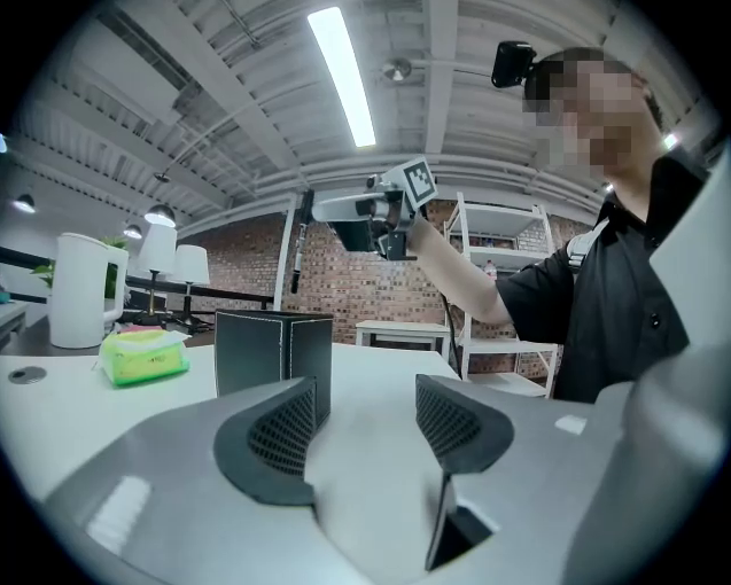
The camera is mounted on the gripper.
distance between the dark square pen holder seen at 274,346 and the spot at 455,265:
0.30 m
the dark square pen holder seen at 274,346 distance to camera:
0.12 m
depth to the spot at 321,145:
1.90 m
